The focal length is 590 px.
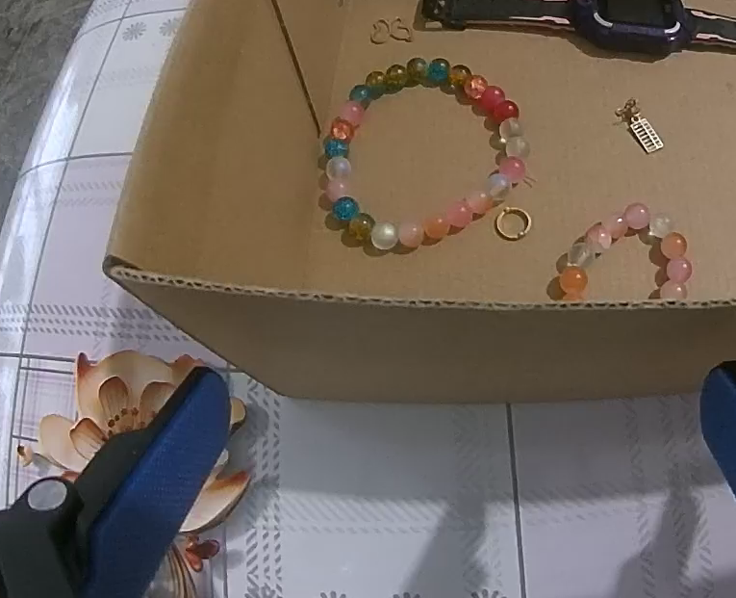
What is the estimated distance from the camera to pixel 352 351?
12.7cm

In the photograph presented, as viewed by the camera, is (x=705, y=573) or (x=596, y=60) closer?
(x=705, y=573)

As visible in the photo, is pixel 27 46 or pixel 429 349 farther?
pixel 27 46

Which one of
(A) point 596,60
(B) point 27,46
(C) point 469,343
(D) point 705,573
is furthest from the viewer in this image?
(B) point 27,46

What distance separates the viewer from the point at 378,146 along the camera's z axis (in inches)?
9.31

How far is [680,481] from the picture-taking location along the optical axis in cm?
17.4

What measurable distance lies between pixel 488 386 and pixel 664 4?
0.659 feet

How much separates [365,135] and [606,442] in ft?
0.504

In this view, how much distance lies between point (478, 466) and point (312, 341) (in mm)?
96

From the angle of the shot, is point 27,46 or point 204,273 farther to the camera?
point 27,46

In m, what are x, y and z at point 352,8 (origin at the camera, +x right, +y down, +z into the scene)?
(-0.011, -0.143, 0.269)

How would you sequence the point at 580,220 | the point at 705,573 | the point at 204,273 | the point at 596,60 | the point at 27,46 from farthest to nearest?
the point at 27,46, the point at 596,60, the point at 580,220, the point at 705,573, the point at 204,273

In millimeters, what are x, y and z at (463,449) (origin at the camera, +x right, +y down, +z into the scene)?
(31, 51, 193)

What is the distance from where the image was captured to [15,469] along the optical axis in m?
0.212

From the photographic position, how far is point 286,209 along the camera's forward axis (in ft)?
0.654

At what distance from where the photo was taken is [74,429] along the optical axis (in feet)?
0.699

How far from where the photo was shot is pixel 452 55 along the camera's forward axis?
0.248 meters

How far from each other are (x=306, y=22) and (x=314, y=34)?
12mm

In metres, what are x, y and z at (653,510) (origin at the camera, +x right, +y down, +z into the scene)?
(0.092, 0.075, 0.173)

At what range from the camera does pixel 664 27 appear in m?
0.219

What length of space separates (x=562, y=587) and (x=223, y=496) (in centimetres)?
11.8

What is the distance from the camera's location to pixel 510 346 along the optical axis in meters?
0.112

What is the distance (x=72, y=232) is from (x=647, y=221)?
245 mm
